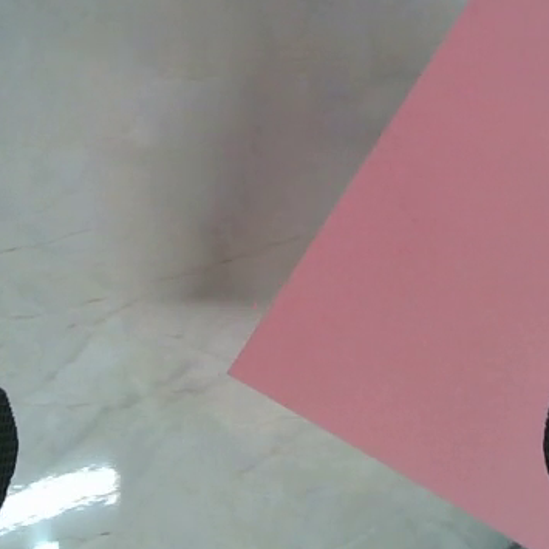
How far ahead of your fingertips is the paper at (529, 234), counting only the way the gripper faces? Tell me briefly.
The paper: 9.5 cm.
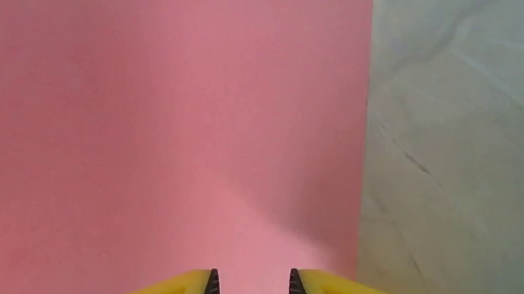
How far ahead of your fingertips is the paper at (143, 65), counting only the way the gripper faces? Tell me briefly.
The paper at (143, 65): 2.9 cm.
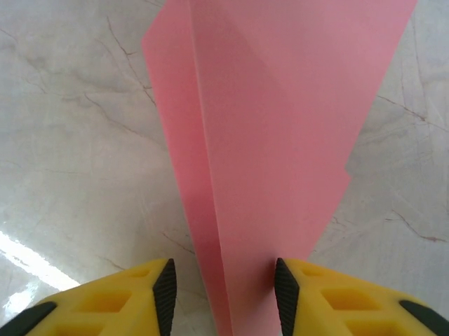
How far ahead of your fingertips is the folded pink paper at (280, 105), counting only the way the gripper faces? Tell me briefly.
The folded pink paper at (280, 105): 4.4 cm.
